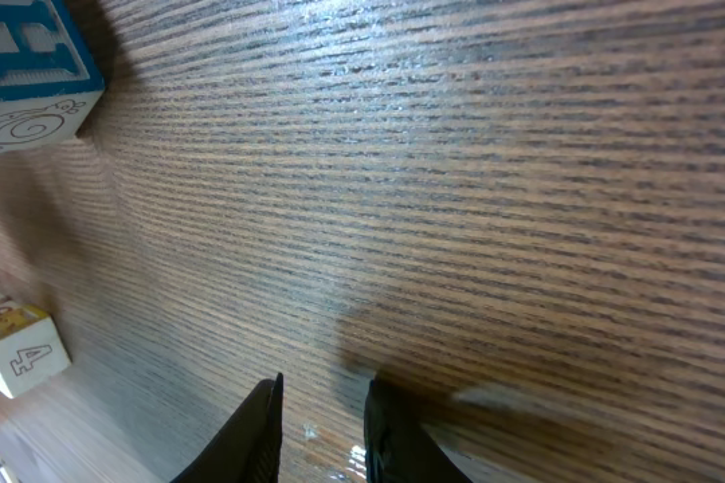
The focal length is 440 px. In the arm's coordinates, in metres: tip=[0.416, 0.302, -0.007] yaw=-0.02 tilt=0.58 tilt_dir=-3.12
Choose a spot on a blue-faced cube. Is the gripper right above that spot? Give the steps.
Blue-faced cube: at (3, 73)
Spot straight below the gripper: (344, 378)
Offset right in the picture ≈ -0.076 m
Offset up in the picture ≈ 0.064 m
Picture right, in the arm's axes = (cos(yaw), sin(yaw)) = (cos(-0.02), sin(-0.02)) = (1.000, -0.020)
Picture up, in the arm's axes = (-sin(yaw), cos(yaw)) = (0.020, 1.000)
Move = offset right × picture right + offset up × picture up = -0.076 × (1.000, -0.020) + 0.064 × (0.020, 1.000) = (-0.075, 0.066) m
Goal = tip + move = (0.416, 0.302) + (-0.075, 0.066) = (0.341, 0.368) m
Length of the move = √((-0.075)² + 0.066²) = 0.100 m
Lined up (within 0.02 m)? 0.100 ≥ 0.02, so no
